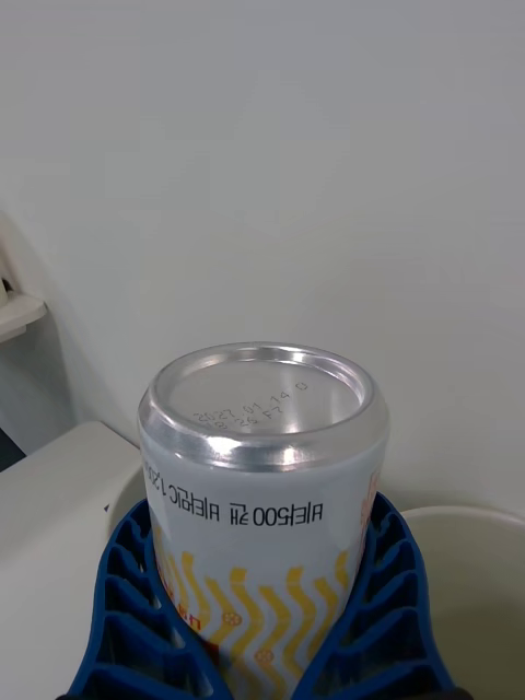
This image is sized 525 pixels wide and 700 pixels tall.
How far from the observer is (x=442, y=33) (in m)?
0.210

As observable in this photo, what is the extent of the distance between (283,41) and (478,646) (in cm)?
48.3

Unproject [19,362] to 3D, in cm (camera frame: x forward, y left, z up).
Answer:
(106.8, 59.7, -2.3)

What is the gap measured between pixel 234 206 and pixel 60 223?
352 millimetres

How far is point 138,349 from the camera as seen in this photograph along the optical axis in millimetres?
611

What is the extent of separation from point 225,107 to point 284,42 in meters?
0.067

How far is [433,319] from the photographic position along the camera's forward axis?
28.5cm

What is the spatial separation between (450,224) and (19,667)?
62.6 centimetres

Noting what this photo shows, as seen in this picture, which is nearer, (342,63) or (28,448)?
(342,63)

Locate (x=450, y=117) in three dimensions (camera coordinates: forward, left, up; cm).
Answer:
(22.4, -10.1, 12.5)

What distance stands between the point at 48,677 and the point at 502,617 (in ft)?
1.544

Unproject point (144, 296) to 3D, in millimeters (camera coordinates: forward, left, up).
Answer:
(528, 139, 69)

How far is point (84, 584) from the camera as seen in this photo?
0.565m

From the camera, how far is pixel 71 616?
20.82 inches

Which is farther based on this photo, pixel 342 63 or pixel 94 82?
pixel 94 82

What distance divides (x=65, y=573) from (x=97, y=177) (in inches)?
20.42

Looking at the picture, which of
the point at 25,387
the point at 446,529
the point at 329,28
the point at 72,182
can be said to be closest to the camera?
the point at 329,28

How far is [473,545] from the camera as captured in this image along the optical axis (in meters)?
0.315

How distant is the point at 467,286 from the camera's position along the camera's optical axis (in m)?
0.260

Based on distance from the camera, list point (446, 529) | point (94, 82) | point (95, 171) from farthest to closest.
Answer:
point (95, 171) → point (94, 82) → point (446, 529)

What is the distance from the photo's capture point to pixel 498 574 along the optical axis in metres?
0.315

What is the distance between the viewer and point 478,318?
0.865 ft

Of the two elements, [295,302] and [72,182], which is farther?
[72,182]
